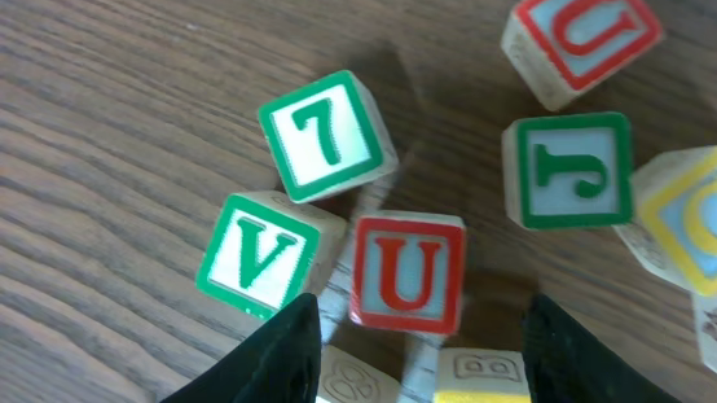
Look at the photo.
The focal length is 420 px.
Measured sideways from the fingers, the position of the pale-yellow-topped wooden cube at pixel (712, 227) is 78 millimetres right.
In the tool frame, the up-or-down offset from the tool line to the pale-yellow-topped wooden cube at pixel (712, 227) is 11 millimetres up.
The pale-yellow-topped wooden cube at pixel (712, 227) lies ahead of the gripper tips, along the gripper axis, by 20 millimetres.
